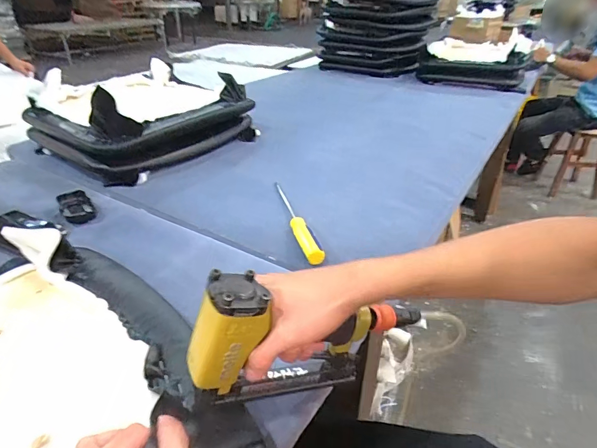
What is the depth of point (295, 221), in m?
0.694
